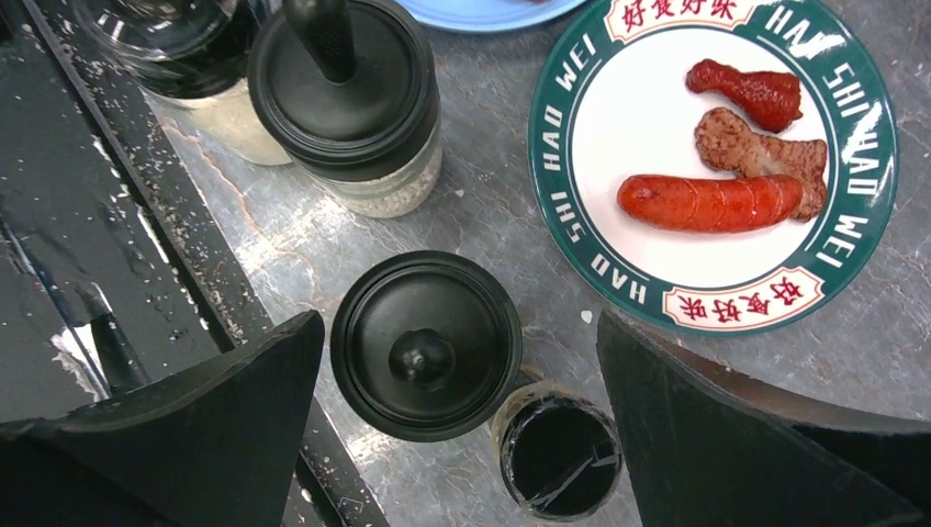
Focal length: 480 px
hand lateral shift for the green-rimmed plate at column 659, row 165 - Right 11.0 centimeters
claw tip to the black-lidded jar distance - 3.7 centimeters
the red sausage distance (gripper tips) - 15.9 centimeters
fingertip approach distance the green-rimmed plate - 12.9 centimeters
